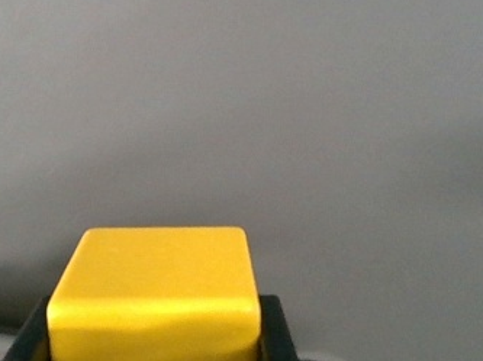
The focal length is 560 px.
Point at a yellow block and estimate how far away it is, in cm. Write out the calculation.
Position in the image: (154, 316)
Edges: (52, 353), (257, 353)
Size in the image = 257 - 52 = 205 px
Real size ~ 4.8 cm
Distance from the camera = focal length * real size / size in the image = 560 * 4.8 / 205 = 13.1 cm
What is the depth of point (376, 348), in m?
0.48
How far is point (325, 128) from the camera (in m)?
0.44
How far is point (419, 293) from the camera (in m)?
0.46
